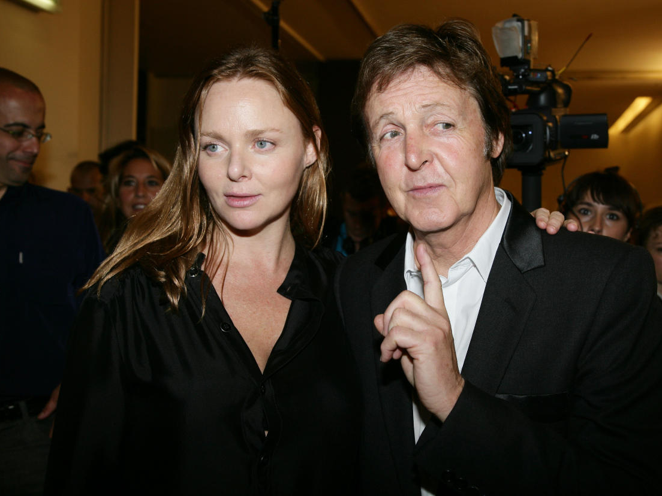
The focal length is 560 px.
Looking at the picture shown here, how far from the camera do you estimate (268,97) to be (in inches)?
60.5

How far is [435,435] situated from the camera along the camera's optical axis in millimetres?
1177

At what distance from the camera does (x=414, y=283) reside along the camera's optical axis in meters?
1.60

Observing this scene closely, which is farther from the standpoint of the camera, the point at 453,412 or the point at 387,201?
the point at 387,201

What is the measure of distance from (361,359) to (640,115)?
1075cm

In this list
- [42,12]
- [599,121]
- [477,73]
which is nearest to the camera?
[477,73]

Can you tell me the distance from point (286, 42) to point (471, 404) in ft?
21.5

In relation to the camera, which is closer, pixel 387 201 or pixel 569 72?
pixel 387 201

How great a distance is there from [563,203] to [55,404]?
2502 mm

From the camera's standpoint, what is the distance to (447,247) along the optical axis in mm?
1492

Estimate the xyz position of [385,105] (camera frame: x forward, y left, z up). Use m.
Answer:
(1.47, -0.14, 0.38)

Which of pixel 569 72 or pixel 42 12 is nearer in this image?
pixel 42 12

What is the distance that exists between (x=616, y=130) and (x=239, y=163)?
37.9ft

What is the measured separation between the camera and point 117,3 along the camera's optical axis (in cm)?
514

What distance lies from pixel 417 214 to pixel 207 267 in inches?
23.8

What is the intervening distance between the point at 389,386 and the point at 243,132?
0.77m

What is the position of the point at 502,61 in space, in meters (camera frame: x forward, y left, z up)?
(2.26, -0.70, 0.76)

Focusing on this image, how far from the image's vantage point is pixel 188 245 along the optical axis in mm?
1578

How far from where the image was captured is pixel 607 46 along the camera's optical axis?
7.04 metres

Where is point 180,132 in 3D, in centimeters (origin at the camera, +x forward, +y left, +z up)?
(166, 44, 34)

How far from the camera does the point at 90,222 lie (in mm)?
2769

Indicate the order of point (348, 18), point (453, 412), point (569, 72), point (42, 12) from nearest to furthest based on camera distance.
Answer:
point (453, 412), point (42, 12), point (348, 18), point (569, 72)

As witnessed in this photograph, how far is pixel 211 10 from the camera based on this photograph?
642cm
